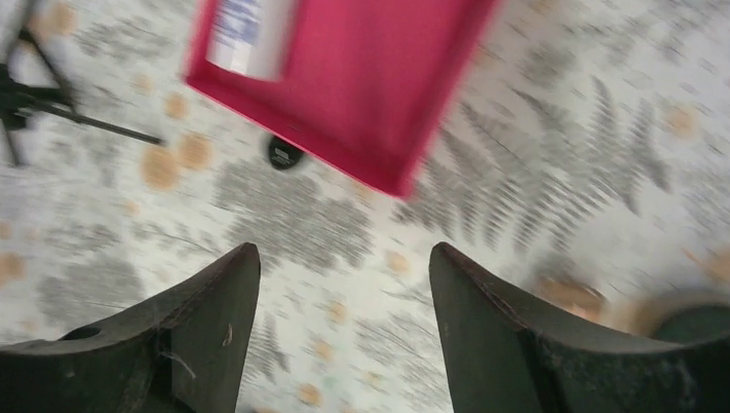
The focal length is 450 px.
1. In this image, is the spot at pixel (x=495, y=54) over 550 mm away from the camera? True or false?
false
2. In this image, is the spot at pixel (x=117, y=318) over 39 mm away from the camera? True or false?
true
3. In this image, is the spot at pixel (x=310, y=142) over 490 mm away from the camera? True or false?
false
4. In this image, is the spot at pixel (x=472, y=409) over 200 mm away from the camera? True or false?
false
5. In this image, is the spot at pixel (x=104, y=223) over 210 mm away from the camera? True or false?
true
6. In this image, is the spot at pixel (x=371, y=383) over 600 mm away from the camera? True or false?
false
